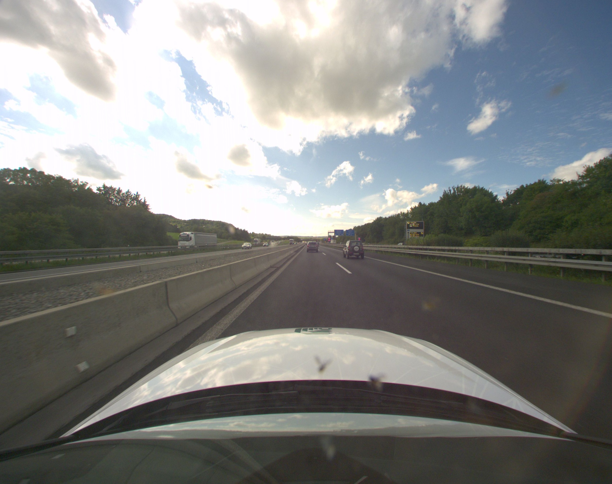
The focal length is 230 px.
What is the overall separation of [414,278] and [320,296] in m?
4.91

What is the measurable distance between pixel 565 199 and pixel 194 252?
184ft

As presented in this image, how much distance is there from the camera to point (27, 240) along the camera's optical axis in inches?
1191

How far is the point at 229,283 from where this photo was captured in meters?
7.52

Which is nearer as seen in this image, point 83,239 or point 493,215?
point 493,215

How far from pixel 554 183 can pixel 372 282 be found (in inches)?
2115

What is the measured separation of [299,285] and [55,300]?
5.95 meters

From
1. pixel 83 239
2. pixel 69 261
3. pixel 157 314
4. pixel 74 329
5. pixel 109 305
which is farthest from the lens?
pixel 83 239

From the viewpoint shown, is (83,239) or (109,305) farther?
(83,239)

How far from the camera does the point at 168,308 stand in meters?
4.39

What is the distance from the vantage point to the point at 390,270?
12.0m

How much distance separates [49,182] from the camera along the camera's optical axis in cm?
5173

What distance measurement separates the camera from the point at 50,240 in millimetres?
33587

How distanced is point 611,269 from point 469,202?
41277 millimetres

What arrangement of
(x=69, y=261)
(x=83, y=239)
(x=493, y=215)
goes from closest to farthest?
(x=69, y=261) → (x=493, y=215) → (x=83, y=239)

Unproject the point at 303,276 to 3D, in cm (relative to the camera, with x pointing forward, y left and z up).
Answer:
(1031, 29, -161)

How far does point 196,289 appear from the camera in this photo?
218 inches

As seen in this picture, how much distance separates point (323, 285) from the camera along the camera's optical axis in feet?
27.1

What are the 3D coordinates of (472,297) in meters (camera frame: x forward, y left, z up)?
(6.05, -4.28, -1.48)

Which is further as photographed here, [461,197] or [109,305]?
[461,197]

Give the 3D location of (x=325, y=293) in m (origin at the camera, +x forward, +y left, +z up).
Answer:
(6.85, -0.47, -1.57)

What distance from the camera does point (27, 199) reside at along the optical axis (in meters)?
44.7

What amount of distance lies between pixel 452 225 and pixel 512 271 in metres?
45.0
